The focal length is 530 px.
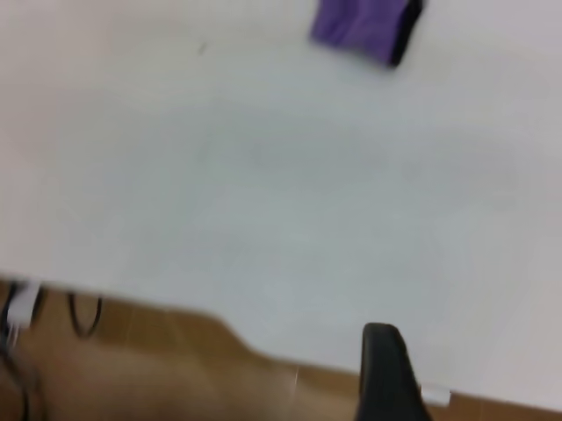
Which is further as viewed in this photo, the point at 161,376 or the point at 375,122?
the point at 161,376

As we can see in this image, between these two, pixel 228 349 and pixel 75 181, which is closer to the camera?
pixel 75 181

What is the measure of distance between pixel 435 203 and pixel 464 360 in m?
0.133

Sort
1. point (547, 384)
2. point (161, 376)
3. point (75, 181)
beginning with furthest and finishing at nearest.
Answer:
point (161, 376) → point (75, 181) → point (547, 384)

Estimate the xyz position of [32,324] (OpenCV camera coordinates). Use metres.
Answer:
(-0.588, 0.263, 1.298)

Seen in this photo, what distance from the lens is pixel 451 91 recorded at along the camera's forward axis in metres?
0.500

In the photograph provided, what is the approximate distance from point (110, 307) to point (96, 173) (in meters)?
0.854

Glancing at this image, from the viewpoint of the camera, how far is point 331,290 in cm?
45.9

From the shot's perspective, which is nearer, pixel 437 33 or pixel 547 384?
pixel 547 384

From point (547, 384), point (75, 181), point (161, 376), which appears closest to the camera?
point (547, 384)

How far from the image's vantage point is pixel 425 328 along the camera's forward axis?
0.444 metres

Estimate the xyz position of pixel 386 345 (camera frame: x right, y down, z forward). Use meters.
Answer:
(0.023, 0.027, 0.110)

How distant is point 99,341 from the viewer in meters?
1.270

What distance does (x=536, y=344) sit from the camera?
431 mm

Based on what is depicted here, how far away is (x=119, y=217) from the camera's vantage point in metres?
0.496

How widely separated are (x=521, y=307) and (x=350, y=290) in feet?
0.452

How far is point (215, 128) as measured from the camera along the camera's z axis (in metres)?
0.513

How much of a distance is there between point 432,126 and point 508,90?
78 millimetres

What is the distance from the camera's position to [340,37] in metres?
0.523

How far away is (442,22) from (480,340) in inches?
11.84

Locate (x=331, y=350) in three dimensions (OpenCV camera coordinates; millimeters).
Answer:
(46, 113, 446)

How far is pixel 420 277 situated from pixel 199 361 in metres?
0.883

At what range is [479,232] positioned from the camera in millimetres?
462
